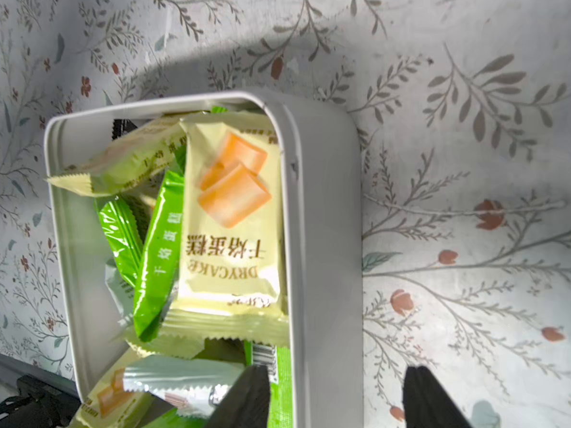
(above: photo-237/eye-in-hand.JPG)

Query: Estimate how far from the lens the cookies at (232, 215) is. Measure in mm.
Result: 130
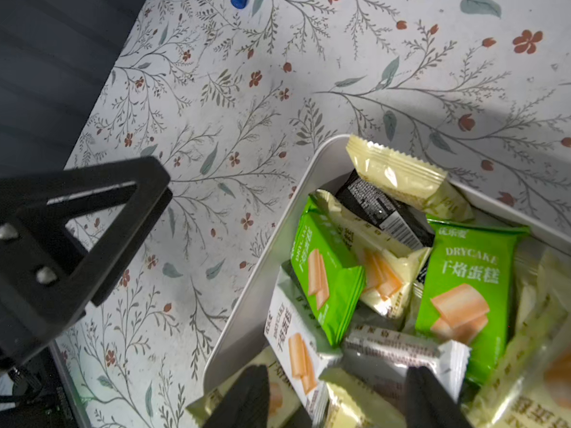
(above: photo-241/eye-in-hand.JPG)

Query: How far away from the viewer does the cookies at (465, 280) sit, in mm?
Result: 163
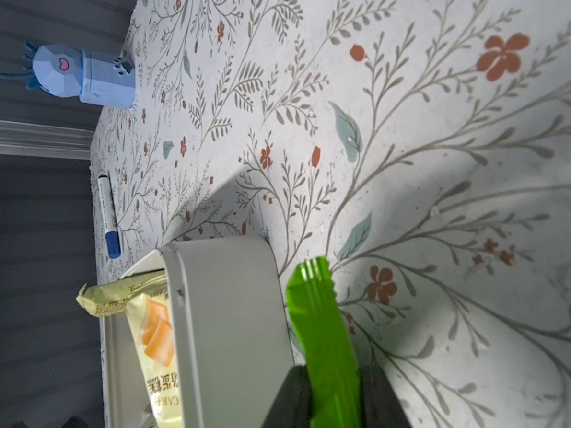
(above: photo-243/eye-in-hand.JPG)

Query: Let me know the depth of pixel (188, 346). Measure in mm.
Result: 163
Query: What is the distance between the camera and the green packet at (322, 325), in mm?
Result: 93
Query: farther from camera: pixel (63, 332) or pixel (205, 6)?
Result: pixel (63, 332)
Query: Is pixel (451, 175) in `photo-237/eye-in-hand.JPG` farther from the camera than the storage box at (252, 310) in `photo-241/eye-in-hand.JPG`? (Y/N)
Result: N
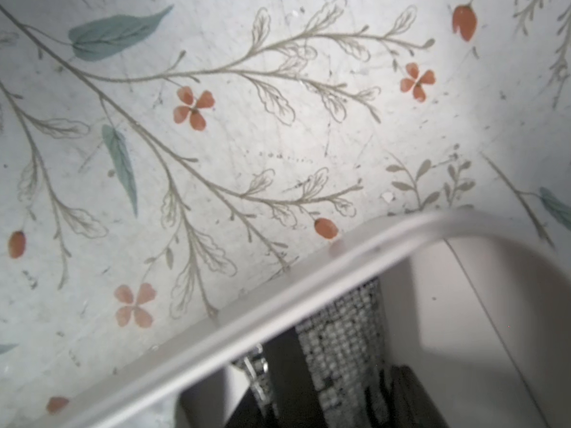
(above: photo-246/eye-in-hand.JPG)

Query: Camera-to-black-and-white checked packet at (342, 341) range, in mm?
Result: 79
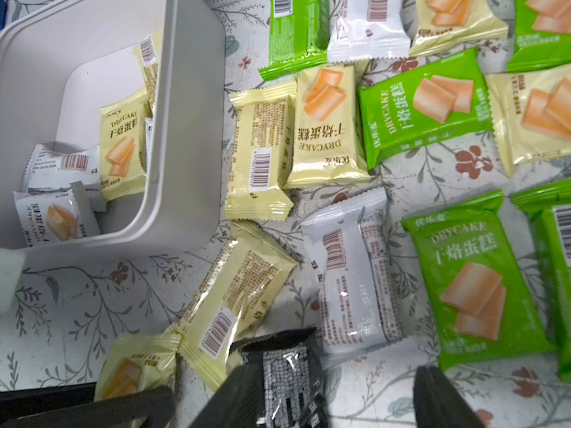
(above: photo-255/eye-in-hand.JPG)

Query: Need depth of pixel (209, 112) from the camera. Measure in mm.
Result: 242
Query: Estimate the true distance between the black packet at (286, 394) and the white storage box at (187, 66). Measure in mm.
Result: 198
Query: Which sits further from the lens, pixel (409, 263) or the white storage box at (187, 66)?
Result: white storage box at (187, 66)
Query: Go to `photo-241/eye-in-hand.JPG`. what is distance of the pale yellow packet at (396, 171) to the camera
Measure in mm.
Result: 146
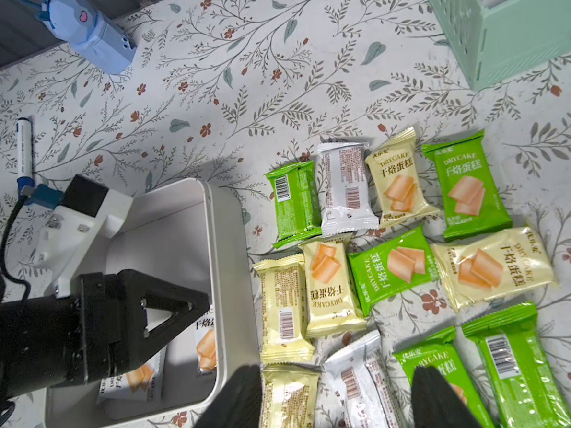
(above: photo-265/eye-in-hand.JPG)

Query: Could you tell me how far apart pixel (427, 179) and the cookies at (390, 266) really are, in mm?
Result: 86
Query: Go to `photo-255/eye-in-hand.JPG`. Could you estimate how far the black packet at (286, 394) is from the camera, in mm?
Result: 162
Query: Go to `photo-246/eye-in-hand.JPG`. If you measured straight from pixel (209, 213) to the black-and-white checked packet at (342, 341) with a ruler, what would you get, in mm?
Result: 59
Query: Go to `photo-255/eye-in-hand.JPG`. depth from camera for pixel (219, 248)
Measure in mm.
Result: 236
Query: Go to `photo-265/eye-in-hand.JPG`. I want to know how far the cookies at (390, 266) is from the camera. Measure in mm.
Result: 270
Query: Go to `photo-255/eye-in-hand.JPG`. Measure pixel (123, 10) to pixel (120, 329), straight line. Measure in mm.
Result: 240
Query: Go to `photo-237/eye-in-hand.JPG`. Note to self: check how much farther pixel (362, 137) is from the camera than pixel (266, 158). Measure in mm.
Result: 32
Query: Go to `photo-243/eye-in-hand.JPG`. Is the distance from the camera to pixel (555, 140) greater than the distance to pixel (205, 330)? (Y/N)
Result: N
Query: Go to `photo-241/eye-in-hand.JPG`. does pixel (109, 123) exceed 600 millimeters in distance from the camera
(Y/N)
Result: N
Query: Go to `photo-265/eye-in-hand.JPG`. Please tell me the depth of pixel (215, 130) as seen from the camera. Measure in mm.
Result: 416
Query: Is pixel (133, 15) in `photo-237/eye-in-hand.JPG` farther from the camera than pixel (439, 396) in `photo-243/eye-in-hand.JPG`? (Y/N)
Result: Y
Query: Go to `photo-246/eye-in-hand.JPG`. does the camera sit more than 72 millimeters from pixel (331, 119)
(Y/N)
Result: Y
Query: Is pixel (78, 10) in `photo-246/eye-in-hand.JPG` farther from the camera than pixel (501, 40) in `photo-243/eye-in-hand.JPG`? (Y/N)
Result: Y
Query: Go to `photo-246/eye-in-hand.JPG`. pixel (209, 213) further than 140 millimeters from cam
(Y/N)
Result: N
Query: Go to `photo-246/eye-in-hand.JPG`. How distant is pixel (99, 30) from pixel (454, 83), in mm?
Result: 124
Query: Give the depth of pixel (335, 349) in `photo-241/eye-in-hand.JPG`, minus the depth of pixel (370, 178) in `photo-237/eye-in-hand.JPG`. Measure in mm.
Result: 29
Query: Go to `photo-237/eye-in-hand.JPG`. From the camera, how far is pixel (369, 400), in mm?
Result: 176
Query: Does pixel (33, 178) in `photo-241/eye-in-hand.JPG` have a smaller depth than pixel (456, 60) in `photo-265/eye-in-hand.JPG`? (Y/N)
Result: Y
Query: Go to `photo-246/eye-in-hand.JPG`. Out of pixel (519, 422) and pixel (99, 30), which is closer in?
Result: pixel (519, 422)
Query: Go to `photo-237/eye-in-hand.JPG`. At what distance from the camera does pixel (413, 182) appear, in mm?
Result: 141
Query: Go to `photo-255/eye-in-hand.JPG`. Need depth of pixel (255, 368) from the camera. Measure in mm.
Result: 170
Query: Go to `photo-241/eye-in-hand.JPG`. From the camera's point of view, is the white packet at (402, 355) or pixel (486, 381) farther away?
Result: white packet at (402, 355)
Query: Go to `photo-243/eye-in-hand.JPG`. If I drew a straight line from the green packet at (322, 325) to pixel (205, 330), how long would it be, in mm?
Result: 92
